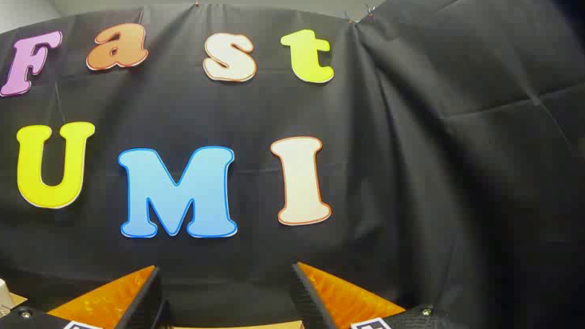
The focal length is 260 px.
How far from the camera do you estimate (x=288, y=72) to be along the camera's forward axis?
2.775ft

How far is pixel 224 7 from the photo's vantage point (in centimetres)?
83.3

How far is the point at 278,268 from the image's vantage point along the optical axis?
2.296 feet

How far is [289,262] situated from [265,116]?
509 millimetres

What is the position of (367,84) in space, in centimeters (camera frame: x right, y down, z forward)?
(30.5, -34.3, 92.0)

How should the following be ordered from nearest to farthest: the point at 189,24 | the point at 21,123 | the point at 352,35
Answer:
1. the point at 21,123
2. the point at 189,24
3. the point at 352,35

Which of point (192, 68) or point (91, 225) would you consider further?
point (192, 68)

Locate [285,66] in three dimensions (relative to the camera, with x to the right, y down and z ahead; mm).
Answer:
(-7, -392, 850)

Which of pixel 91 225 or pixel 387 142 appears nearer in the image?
pixel 91 225

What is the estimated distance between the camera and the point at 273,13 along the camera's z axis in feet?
2.963

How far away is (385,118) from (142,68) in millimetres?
860

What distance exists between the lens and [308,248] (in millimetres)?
737

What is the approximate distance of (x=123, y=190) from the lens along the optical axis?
1.963 ft

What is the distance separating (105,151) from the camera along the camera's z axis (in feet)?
1.939

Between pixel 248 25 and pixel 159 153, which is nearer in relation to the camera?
pixel 159 153

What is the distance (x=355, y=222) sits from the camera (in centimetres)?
79.3

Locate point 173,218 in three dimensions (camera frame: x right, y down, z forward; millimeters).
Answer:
(-323, 175, 636)

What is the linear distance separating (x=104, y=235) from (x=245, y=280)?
443 mm

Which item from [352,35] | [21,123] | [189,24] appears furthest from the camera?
[352,35]

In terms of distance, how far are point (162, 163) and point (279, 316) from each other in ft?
2.088

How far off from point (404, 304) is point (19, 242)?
1.300 metres

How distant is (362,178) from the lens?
83.7 centimetres

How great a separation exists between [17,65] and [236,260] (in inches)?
45.86
